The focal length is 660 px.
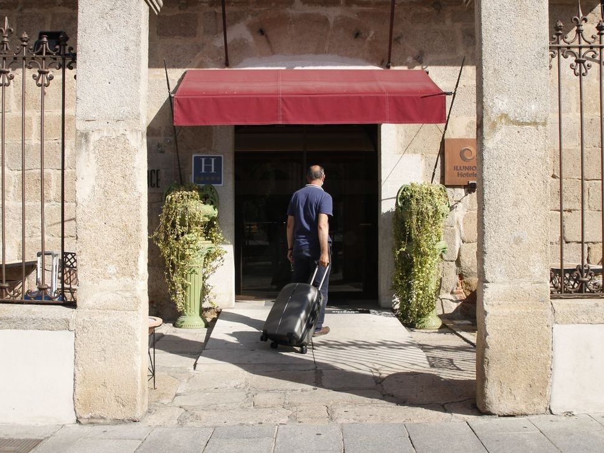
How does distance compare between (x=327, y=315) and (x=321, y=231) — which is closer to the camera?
(x=321, y=231)

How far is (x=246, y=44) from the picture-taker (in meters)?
8.27

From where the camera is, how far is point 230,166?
831cm

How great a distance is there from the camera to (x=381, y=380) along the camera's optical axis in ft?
17.8

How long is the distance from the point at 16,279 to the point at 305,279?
11.7 feet

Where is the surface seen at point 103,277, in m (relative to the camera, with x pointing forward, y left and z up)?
(4.49, 1.36, -0.35)

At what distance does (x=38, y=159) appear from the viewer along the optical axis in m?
8.09

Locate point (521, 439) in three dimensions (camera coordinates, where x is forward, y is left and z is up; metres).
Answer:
(4.18, -1.39, -1.34)

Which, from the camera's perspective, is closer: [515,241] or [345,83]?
[515,241]

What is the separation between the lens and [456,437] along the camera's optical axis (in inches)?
167

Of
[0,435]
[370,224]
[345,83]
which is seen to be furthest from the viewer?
[370,224]

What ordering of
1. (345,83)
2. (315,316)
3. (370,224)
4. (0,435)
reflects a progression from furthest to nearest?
(370,224)
(345,83)
(315,316)
(0,435)

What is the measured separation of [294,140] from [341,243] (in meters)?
1.53

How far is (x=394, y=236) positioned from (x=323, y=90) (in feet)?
6.46

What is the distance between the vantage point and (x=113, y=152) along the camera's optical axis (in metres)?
4.48

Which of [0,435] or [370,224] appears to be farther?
[370,224]

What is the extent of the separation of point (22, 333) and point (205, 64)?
473cm

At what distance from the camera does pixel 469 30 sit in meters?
8.25

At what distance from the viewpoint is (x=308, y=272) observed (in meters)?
6.70

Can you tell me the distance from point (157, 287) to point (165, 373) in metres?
2.71

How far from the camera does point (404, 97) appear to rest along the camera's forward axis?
7.05m

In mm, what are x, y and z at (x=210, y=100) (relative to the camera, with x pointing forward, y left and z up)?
(6959, 969, 1329)

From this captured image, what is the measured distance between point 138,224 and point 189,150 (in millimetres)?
3895
